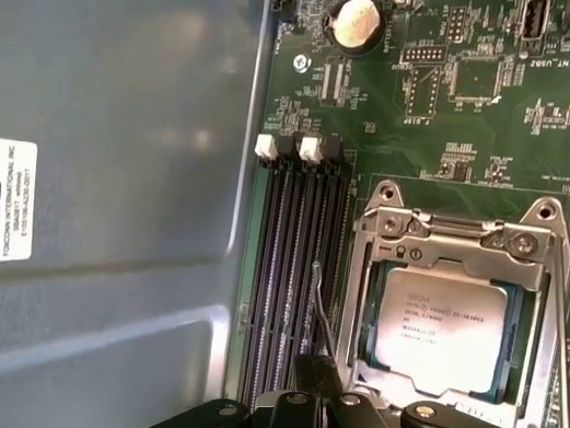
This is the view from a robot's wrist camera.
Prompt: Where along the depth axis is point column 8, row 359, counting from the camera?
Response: The depth is 11.1 cm.

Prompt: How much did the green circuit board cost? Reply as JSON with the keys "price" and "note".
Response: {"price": null, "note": "The photo doesn't show what the board cost, so I can't tell."}

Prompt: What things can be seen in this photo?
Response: There is a green motherboard with a CPU in a metal socket, black memory slots and a round coin battery, along with a grey metal panel with a white label and part of a black gripper.

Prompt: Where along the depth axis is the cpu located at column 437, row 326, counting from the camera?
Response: 15.4 cm from the camera.

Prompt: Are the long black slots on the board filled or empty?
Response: The long black slots look empty.

